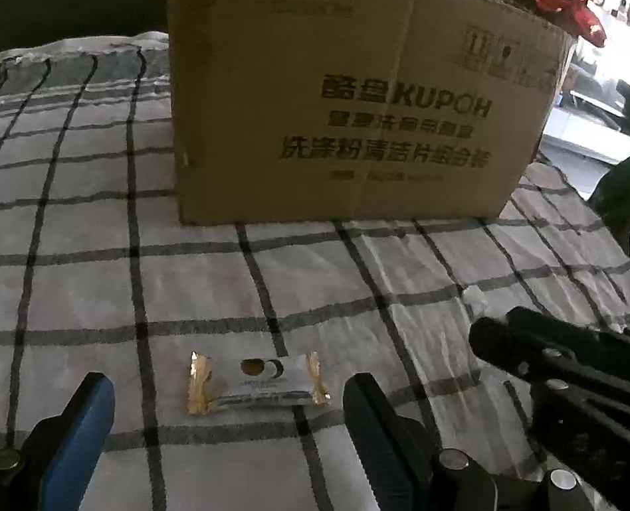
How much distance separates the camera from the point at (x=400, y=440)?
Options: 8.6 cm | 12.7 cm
8.6 cm
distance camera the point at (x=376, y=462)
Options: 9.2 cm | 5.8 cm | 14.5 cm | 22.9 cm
9.2 cm
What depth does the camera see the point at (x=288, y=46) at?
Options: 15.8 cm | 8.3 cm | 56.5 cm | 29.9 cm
15.8 cm
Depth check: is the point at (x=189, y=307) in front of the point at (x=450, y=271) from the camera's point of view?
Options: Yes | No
Yes
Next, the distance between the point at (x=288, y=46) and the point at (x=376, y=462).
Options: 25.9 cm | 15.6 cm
15.6 cm
